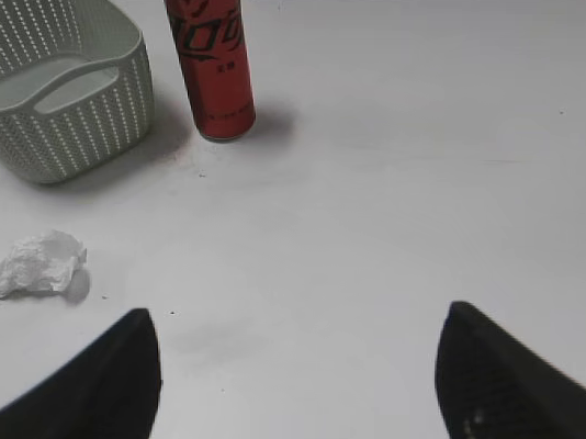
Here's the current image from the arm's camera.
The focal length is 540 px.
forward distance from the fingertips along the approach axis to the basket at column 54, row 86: 11.6 in
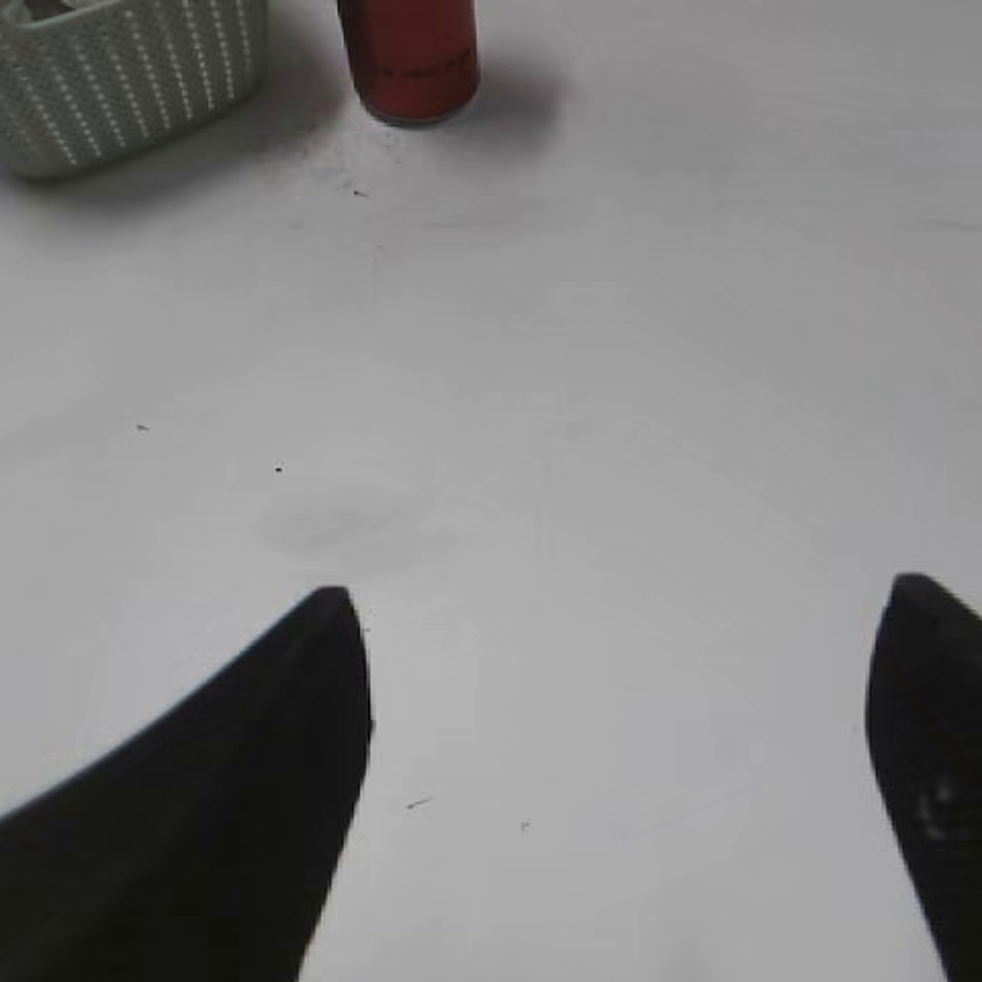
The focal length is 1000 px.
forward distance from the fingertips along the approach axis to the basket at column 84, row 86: 11.9 in
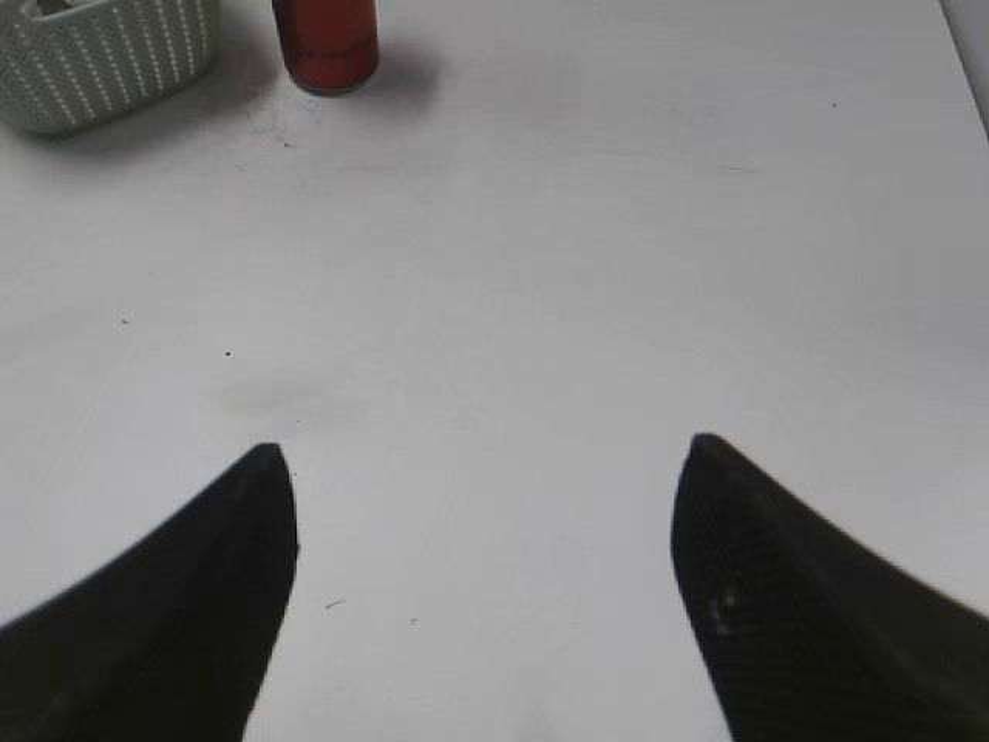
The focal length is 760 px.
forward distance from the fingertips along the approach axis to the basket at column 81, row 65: 11.9 in
